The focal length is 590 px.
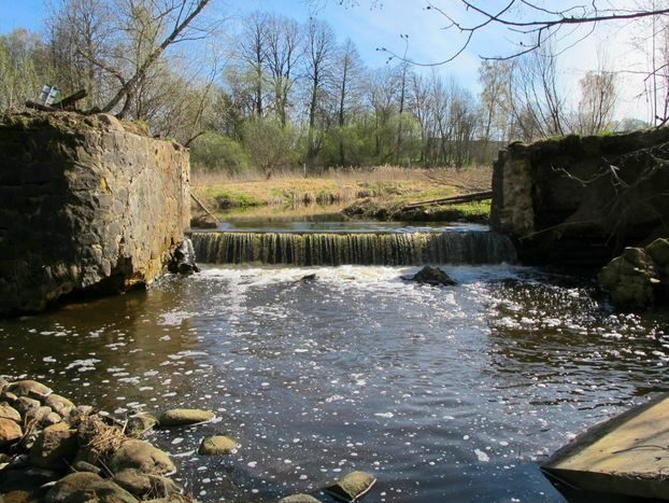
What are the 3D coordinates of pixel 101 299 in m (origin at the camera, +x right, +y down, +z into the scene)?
(-3.56, 0.74, 9.10)

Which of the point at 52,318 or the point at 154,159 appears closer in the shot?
the point at 52,318

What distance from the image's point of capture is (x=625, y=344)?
22.2 ft

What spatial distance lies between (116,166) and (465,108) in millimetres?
40731

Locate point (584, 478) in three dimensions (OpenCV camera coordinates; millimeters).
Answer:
(1465, 1329, 3465)

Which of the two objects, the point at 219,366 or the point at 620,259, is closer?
the point at 219,366

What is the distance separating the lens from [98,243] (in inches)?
326

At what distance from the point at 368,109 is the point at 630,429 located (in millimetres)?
43745

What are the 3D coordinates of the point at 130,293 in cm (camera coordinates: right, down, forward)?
(-330, 68, 965)

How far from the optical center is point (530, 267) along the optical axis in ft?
41.5

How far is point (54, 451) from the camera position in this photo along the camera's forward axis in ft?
12.7

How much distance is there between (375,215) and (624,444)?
18335 mm

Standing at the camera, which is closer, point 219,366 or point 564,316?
point 219,366

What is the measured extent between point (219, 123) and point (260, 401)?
127 ft

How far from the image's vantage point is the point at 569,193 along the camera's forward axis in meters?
12.9

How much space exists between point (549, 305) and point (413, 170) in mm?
22925

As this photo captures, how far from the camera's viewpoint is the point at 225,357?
637 centimetres

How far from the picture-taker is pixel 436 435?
4.32 m

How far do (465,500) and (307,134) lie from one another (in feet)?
139

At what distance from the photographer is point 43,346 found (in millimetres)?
6691

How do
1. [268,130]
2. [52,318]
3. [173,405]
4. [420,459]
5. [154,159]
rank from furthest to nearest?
1. [268,130]
2. [154,159]
3. [52,318]
4. [173,405]
5. [420,459]

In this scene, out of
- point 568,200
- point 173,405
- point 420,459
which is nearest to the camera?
point 420,459

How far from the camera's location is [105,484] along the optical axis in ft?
10.9
